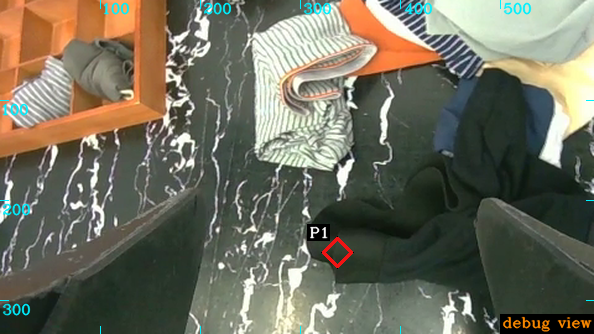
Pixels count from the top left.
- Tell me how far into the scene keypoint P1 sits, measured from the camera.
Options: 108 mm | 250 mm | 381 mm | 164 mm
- 381 mm
